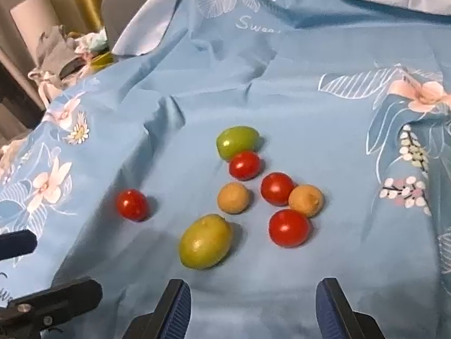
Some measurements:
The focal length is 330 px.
To stack the red tomato at column 289, row 229 on top of the green fruit at column 203, row 245, which way across the picture must the red tomato at column 289, row 229 be moved, left or right?
Answer: left
If a person looks straight into the lens, is the red tomato at column 289, row 229 on their right side relative to the green fruit at column 203, row 245?
Answer: no
